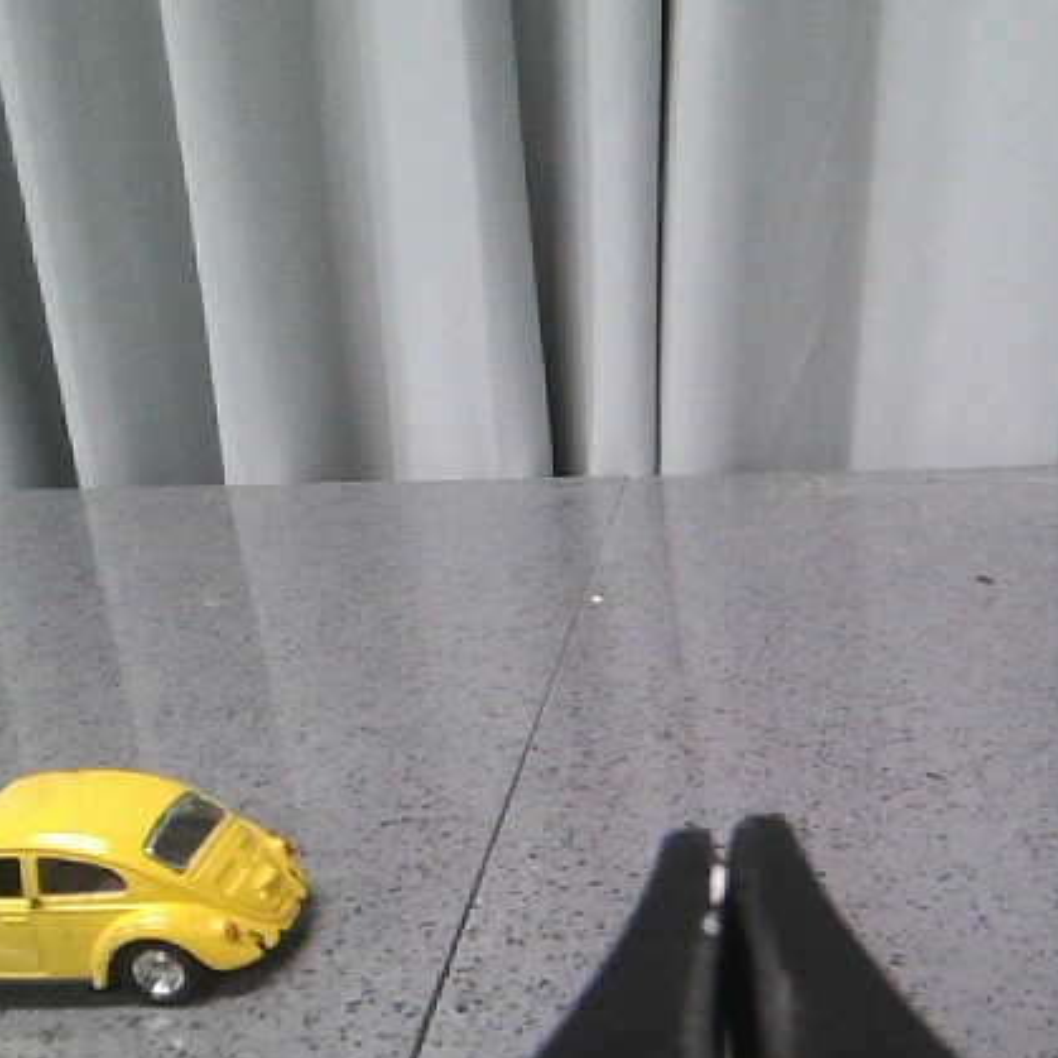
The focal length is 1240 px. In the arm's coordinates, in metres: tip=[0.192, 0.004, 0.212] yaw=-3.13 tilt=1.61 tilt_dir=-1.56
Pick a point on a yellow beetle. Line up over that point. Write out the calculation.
Yellow beetle: at (104, 877)
Where the gripper would land: below the image
Error right in the image ≈ -0.145 m
Error up in the image ≈ 0.138 m
Image right, in the arm's axes = (cos(yaw), sin(yaw)) = (cos(-3.13), sin(-3.13)) = (-1.000, -0.012)
Image up, in the arm's axes = (-sin(yaw), cos(yaw)) = (0.012, -1.000)
Move = error right × image right + error up × image up = -0.145 × (-1.000, -0.012) + 0.138 × (0.012, -1.000) = (0.147, -0.136) m
Target = tip + move = (0.192, 0.004) + (0.147, -0.136) = (0.339, -0.132) m
Distance to move = √(0.147² + (-0.136)²) = 0.200 m
Lined up to begin with (within 0.02 m)? 0.200 ≥ 0.02, so no
